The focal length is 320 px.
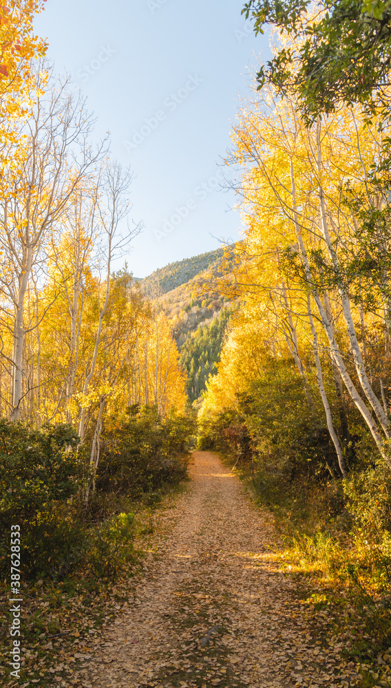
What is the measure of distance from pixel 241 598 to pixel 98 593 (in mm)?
2433

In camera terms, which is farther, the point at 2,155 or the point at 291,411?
the point at 291,411

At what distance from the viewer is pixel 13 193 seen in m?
4.75

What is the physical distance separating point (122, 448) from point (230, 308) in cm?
691

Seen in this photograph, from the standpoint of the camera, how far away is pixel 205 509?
1146 cm

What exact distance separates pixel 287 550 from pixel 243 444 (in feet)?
43.9

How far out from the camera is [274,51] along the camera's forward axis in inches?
302

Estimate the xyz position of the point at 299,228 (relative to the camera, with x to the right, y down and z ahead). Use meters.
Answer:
(2.65, -2.95, 8.19)

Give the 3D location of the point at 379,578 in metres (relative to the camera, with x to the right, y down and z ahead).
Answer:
(2.75, 3.50, 4.77)

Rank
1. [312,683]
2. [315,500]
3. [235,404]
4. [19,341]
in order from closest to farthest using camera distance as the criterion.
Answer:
1. [312,683]
2. [19,341]
3. [315,500]
4. [235,404]

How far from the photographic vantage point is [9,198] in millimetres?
5836

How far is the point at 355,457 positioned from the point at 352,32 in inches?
322

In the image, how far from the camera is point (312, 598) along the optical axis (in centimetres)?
500

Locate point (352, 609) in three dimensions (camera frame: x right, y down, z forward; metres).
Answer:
(2.19, 3.73, 4.48)

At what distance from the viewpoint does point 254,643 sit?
424 centimetres

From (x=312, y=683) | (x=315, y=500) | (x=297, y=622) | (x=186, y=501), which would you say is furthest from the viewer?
(x=186, y=501)

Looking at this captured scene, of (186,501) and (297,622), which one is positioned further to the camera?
(186,501)

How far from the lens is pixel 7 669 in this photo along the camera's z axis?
360 centimetres

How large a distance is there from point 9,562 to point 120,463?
6.68 metres

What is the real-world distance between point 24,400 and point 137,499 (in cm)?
535

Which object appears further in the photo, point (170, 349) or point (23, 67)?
point (170, 349)

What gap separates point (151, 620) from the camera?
16.1 feet

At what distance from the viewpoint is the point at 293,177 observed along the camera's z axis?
300 inches
